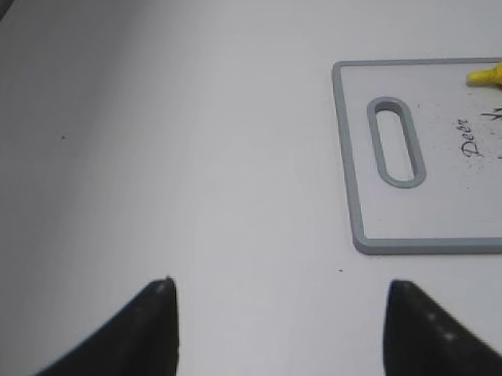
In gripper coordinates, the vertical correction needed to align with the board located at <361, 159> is 6.1 centimetres down.
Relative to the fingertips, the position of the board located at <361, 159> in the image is higher.
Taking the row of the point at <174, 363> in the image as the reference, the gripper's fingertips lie above it.
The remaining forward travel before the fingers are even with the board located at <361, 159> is 31.9 centimetres.
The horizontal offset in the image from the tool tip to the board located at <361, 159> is 7.4 centimetres right.
